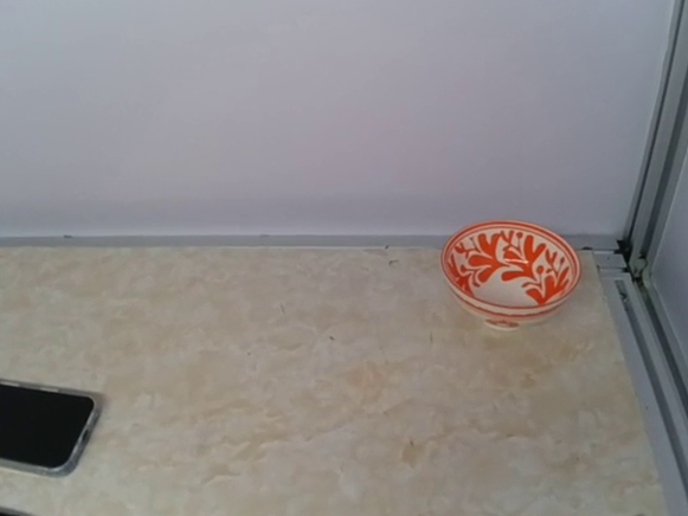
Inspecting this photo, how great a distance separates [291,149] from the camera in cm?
59.4

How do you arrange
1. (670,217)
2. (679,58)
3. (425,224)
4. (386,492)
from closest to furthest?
(386,492), (679,58), (670,217), (425,224)

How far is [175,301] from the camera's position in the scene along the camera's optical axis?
0.567m

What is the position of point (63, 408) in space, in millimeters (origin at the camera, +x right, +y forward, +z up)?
(-229, 459, -123)

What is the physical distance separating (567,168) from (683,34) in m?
0.172

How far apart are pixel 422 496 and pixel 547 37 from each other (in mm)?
396

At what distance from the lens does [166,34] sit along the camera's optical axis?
52.6 cm

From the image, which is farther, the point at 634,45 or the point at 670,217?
the point at 670,217

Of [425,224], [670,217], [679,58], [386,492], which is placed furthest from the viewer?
[425,224]

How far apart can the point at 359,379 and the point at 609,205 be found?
1.095 ft

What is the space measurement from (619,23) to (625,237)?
0.231m

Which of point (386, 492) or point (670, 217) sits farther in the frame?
point (670, 217)

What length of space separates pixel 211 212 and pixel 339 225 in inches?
5.52

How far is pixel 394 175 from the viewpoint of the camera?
606 millimetres

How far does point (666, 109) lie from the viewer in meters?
0.510

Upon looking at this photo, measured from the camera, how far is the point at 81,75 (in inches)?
21.85

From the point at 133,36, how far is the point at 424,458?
447 millimetres

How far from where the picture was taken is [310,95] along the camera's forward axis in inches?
21.92

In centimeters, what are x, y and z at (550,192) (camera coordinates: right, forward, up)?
(21.3, 60.4, 6.8)

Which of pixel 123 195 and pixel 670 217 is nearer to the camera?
pixel 670 217

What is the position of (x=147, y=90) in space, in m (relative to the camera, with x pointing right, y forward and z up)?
(-0.192, 0.562, 0.163)

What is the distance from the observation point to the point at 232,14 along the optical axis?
511 millimetres

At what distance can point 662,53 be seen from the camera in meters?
0.499
